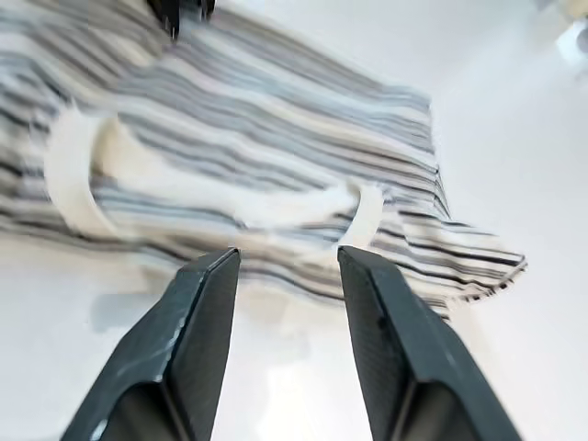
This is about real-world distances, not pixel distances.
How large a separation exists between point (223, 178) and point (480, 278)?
195 mm

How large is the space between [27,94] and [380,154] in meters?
0.228

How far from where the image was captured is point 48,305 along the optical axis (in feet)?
0.411

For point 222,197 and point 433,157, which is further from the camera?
point 433,157

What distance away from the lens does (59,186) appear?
13.9cm

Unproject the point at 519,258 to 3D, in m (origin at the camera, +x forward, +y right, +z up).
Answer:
(0.218, 0.177, -0.018)

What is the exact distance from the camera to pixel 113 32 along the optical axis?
0.593 feet

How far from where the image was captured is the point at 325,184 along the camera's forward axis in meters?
0.197

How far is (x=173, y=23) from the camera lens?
190mm

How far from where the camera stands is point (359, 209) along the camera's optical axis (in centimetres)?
19.3

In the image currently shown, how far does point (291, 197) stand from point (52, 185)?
12.7 cm

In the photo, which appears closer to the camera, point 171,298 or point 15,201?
point 171,298

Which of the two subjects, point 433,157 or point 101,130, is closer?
point 101,130

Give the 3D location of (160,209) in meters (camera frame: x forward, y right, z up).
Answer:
(0.151, -0.071, 0.014)

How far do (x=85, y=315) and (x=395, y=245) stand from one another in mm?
185

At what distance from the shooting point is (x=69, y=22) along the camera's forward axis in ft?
0.558

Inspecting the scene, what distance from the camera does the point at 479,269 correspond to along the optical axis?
8.13 inches

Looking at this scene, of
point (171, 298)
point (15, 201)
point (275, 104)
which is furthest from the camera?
point (275, 104)

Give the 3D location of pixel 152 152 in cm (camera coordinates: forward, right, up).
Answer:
(16.5, -8.3, 4.9)

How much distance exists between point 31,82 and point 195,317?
185mm

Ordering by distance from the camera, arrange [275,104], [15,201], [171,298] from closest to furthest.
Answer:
[171,298] < [15,201] < [275,104]

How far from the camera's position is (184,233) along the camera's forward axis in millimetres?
151

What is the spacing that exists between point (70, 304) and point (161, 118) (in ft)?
0.380
